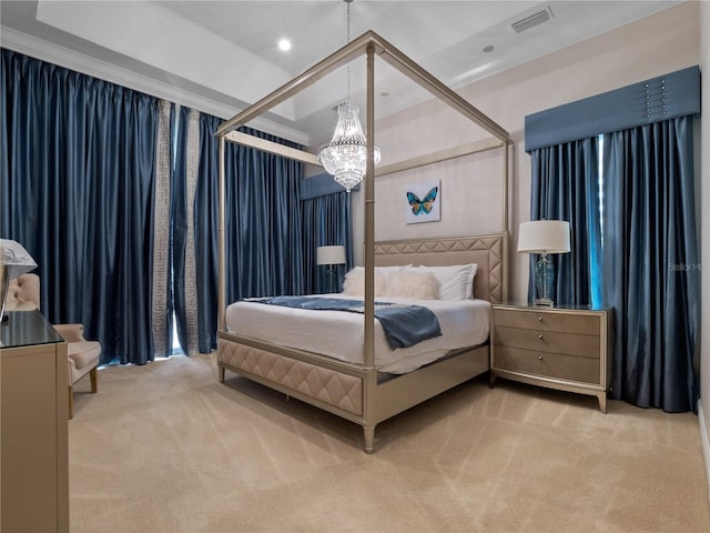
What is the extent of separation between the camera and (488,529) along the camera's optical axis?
1.48 meters

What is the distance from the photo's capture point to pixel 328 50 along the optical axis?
4086 millimetres

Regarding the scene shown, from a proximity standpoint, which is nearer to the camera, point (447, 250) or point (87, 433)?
point (87, 433)

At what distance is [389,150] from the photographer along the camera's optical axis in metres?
4.77

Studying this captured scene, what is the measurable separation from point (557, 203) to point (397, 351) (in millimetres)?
2096

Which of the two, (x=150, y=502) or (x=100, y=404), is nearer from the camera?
(x=150, y=502)

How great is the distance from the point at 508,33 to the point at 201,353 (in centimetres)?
456

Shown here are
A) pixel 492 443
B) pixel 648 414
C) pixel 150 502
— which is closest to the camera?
pixel 150 502

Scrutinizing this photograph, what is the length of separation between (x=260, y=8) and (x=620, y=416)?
176 inches

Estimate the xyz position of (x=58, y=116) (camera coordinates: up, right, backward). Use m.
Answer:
(1.39, -2.74, -3.51)

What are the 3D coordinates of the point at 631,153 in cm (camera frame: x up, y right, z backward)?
(87, 214, -293)

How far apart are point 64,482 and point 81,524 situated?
0.77 m

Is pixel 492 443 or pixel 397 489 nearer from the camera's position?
pixel 397 489

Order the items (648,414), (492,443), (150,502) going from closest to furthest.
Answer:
(150,502) < (492,443) < (648,414)

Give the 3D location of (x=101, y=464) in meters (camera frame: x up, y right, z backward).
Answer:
(-1.03, -1.32, -1.97)

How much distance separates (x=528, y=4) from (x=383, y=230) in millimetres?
2643

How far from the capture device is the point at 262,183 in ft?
17.2

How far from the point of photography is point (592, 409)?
2756 millimetres

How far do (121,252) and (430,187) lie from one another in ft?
11.1

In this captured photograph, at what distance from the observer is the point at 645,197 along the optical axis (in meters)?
2.87

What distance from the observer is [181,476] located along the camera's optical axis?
1.86 meters

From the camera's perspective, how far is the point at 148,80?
4.02 metres

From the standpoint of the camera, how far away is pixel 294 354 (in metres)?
2.61
